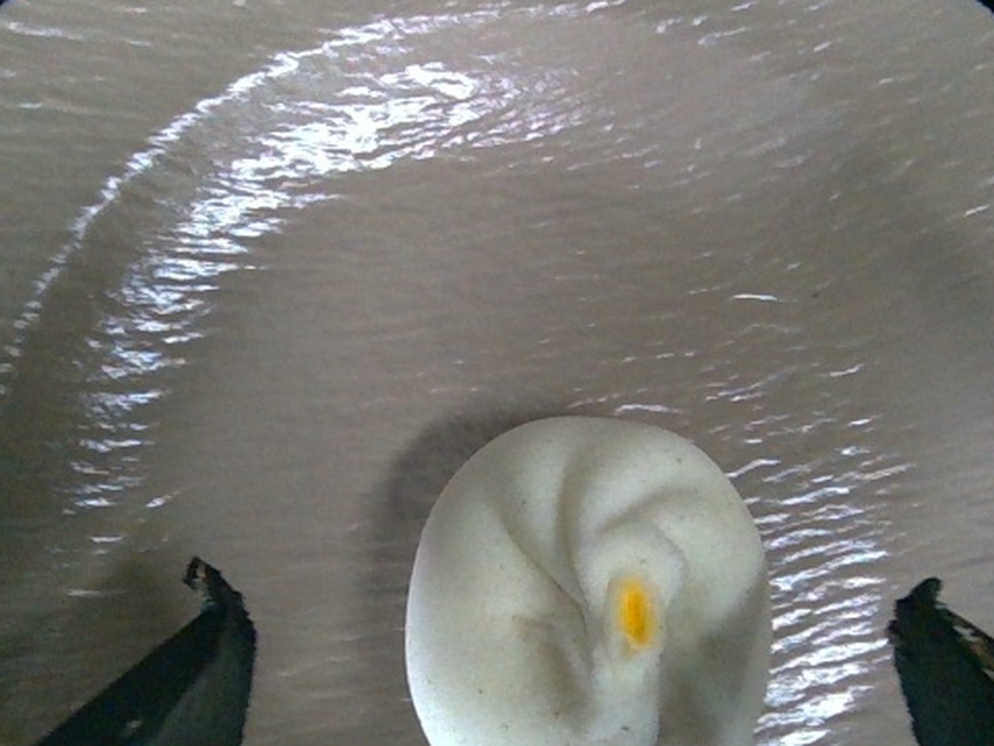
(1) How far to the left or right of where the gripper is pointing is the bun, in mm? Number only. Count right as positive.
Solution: +2
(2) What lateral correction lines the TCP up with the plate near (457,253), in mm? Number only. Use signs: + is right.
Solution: -14
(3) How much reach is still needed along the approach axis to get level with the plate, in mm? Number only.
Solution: 47
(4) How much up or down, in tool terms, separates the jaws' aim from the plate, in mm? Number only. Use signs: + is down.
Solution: -32
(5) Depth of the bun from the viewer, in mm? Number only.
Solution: 97
